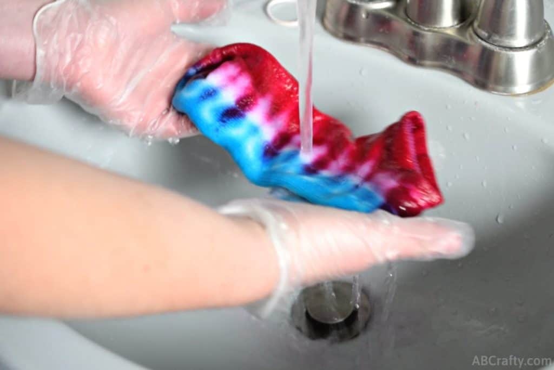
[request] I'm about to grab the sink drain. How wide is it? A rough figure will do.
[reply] About 6 cm.
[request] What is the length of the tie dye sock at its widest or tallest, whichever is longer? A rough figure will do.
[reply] About 22 cm.
